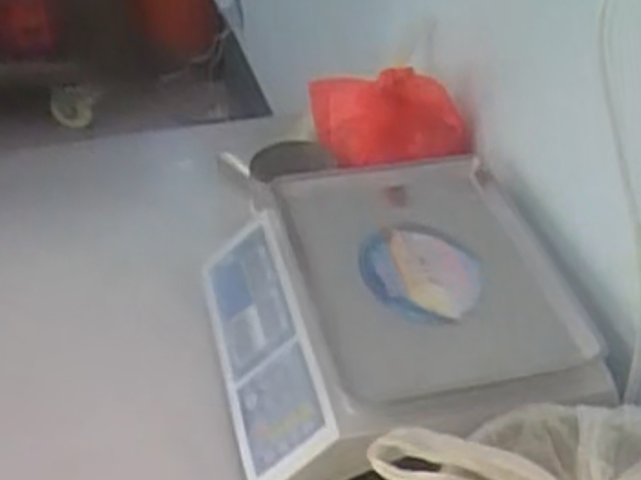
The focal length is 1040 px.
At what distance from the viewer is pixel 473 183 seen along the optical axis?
1.060 m

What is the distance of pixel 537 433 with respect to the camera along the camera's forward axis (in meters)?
0.780

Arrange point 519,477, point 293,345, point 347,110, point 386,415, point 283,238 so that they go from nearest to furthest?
point 519,477, point 386,415, point 293,345, point 283,238, point 347,110

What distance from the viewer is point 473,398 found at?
86.0 centimetres

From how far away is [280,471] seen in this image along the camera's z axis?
2.869 feet

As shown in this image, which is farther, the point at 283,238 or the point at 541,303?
the point at 283,238

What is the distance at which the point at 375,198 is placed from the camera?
1.087 meters

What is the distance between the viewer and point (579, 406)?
82.6cm

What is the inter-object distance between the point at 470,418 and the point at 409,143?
40.3 centimetres

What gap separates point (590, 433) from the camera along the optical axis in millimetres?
794

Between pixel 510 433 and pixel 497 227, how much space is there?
265 mm

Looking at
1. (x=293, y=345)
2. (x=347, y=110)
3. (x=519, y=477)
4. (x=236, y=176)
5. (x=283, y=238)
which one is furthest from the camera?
(x=236, y=176)

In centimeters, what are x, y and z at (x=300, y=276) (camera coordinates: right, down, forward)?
(-1.9, 3.6, 101.1)

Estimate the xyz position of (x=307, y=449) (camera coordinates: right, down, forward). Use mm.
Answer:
(-11, 175, 863)

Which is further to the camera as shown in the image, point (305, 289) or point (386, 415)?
point (305, 289)

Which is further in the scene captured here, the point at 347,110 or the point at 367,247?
the point at 347,110

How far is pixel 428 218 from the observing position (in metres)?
1.054

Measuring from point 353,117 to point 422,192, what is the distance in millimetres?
160

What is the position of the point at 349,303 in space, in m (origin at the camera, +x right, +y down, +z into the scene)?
(0.027, 0.060, 0.967)

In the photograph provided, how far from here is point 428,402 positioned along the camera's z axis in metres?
0.841

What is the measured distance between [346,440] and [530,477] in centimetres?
16.8

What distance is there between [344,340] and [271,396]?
0.083 meters

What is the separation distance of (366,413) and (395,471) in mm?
91
